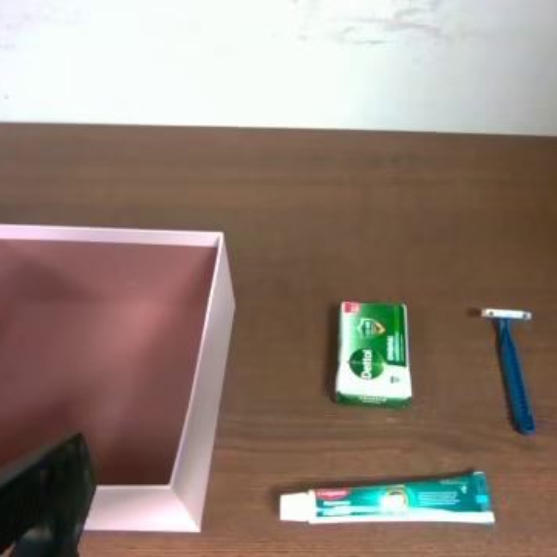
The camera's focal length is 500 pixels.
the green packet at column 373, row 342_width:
54 millimeters.
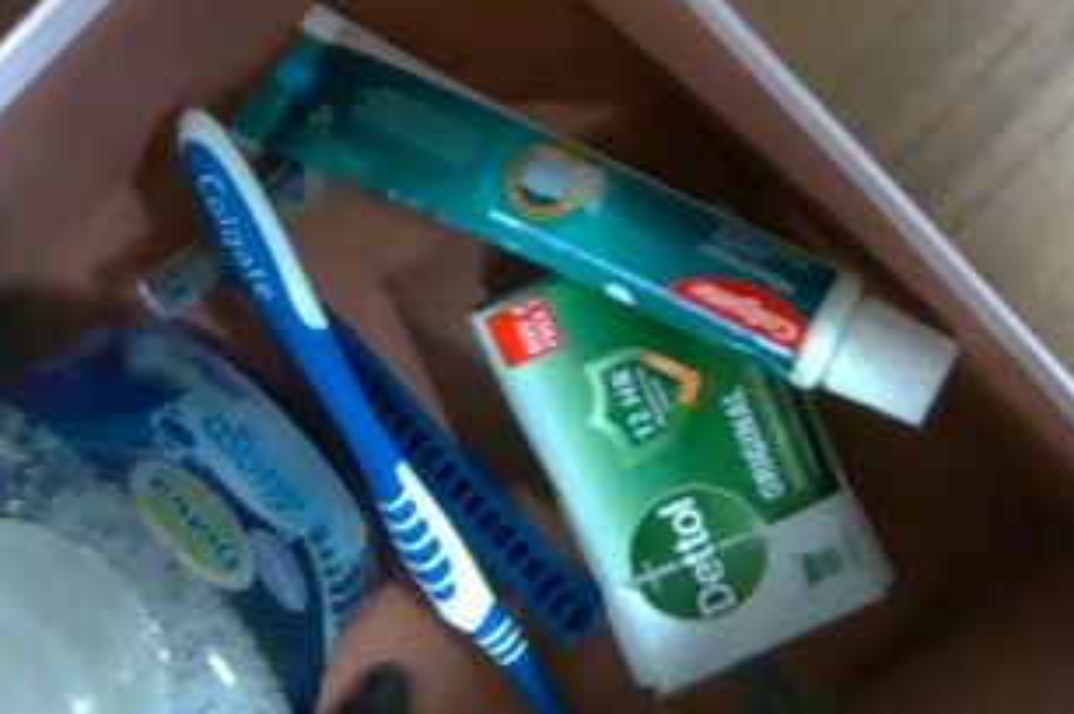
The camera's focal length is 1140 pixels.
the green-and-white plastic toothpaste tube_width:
22 millimeters.
